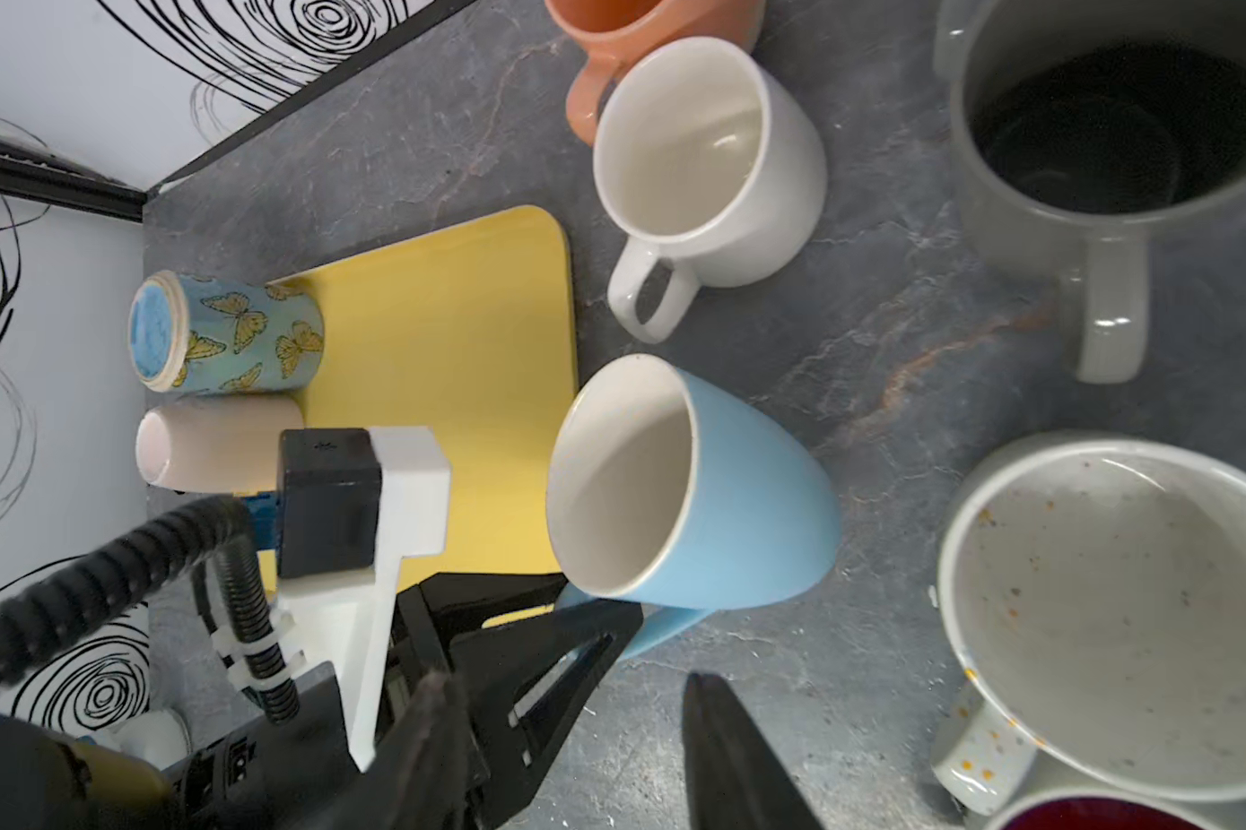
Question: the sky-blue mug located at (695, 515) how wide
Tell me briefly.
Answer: 10.1cm

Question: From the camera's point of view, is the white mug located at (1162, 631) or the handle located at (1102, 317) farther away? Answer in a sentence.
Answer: The white mug lies farther out.

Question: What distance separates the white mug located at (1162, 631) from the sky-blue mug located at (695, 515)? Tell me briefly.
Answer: Around 19.2cm, point to point.

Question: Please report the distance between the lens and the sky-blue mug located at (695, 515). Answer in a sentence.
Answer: That's 18.1cm.

